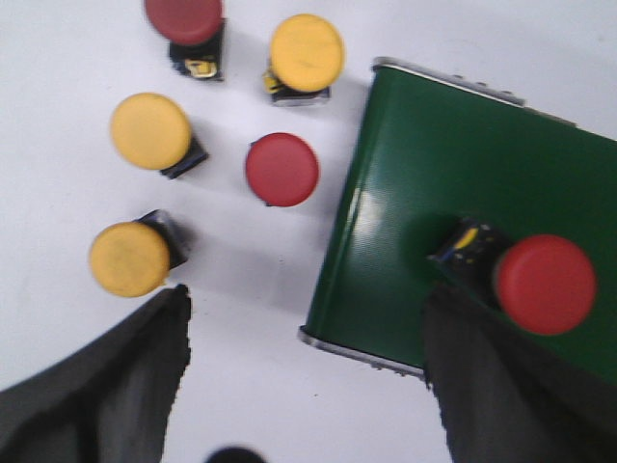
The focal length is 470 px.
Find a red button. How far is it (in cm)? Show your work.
Position in the image: (281, 163)
Edges: (246, 169), (318, 169)
Span in pixels = 318 - 246 = 72 px
Real span ≈ 3.7 cm
Depth = focal length × real span / span in pixels = 470 × 3.7 / 72 = 24.2 cm
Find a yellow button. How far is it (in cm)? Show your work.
Position in the image: (307, 50)
Edges: (270, 53), (343, 53)
Span in pixels = 343 - 270 = 73 px
Real span ≈ 3.7 cm
Depth = focal length × real span / span in pixels = 470 × 3.7 / 73 = 23.8 cm
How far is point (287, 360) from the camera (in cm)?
31.9
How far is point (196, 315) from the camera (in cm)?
31.2
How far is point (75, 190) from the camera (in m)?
0.303
